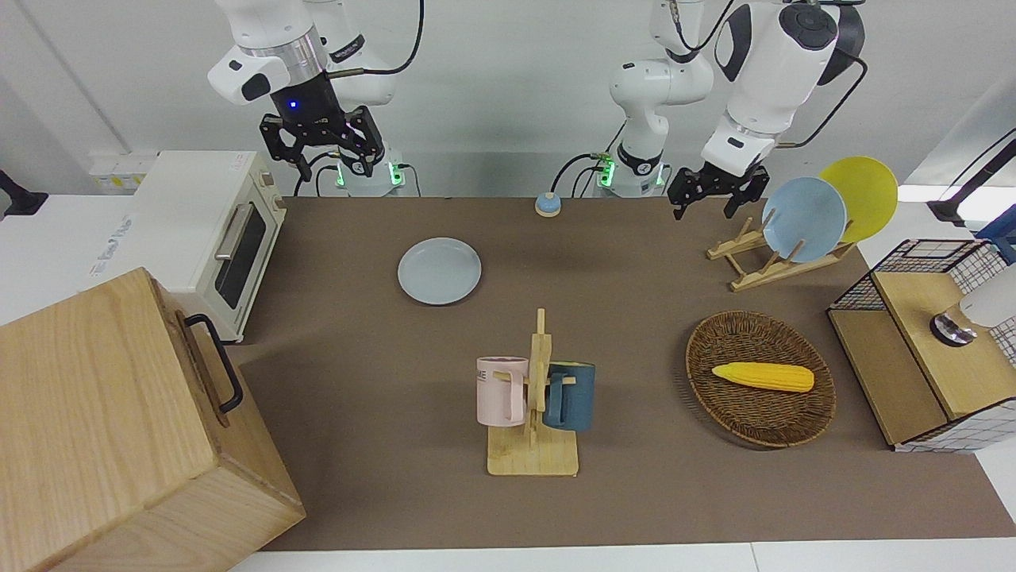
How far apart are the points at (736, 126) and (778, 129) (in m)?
0.052
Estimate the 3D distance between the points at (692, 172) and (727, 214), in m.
0.136
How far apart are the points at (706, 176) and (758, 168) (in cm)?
9.5
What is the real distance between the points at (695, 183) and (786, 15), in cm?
27.7
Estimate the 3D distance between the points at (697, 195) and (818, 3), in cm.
29.0
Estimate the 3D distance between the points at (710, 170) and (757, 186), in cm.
10.3
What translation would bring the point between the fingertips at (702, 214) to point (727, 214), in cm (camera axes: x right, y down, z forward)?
4.3, -0.1, -0.4
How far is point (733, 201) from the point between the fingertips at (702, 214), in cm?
5.4
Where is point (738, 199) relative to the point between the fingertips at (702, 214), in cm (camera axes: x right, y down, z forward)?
4.3, -2.0, -4.5
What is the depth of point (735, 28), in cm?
64.4
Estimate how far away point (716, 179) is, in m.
0.765
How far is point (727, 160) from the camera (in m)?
0.658
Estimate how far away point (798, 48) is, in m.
0.564
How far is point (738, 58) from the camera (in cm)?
64.4
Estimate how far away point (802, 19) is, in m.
0.561
